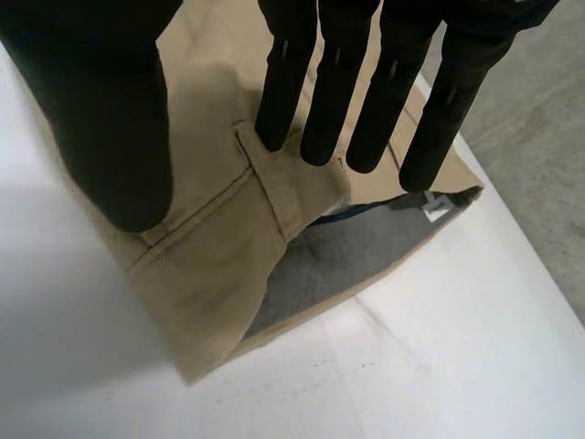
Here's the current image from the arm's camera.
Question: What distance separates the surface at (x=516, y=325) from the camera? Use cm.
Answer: approx. 34.3 cm

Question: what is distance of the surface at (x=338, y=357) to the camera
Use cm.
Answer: approx. 17.1 cm

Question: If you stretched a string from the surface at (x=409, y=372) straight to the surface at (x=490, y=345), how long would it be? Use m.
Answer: approx. 0.125 m

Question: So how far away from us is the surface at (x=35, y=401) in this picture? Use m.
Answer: approx. 0.096 m

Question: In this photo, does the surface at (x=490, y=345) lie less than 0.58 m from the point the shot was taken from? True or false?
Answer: true

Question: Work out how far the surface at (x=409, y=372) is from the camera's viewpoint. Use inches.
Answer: approx. 7.9 in

